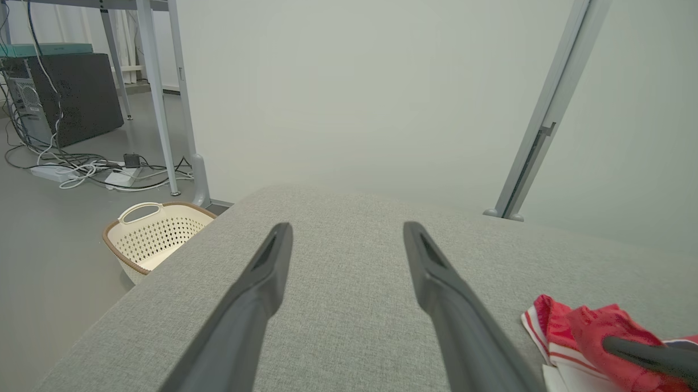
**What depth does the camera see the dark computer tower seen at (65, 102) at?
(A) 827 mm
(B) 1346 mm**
(B)

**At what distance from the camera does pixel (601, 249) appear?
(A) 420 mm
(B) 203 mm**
(A)

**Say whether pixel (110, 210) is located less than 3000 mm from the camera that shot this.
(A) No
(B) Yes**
(B)

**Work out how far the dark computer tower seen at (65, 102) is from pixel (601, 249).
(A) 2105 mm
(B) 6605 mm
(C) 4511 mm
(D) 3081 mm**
(A)

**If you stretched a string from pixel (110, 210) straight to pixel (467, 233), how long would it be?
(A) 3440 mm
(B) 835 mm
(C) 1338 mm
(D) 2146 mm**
(C)

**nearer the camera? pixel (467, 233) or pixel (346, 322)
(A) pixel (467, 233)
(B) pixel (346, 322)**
(B)

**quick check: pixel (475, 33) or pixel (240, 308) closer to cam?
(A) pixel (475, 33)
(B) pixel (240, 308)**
(B)

